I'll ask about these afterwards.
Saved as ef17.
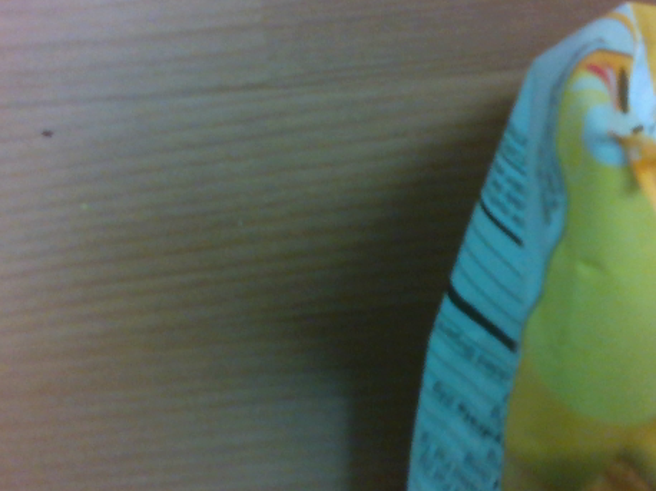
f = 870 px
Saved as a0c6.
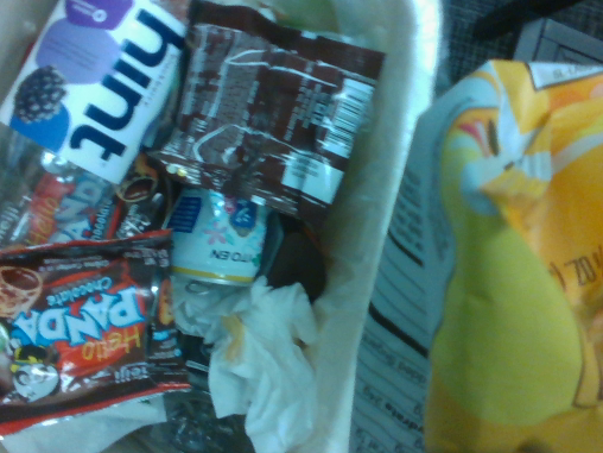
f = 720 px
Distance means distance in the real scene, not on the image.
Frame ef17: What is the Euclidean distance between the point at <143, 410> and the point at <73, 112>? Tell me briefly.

It comes to 5.6cm.

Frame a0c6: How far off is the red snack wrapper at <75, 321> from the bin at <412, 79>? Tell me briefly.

My estimate is 19.4cm.

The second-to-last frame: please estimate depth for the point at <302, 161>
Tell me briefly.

It's 15.5cm away.

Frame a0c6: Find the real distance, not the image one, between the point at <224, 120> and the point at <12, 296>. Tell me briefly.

About 13.0cm.

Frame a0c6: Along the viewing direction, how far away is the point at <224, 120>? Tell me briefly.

35.7cm or so.

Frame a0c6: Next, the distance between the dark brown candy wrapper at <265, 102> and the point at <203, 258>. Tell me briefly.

Just about 8.6cm.

